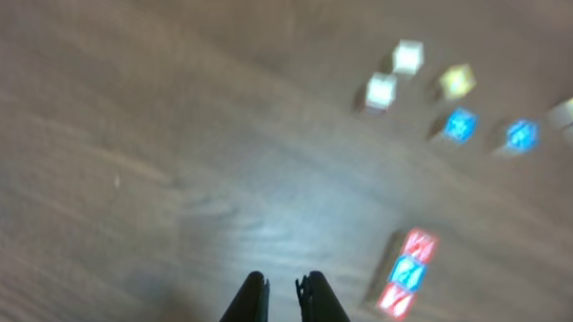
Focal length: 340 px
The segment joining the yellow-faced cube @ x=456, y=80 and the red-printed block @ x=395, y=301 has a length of 26.9 centimeters.
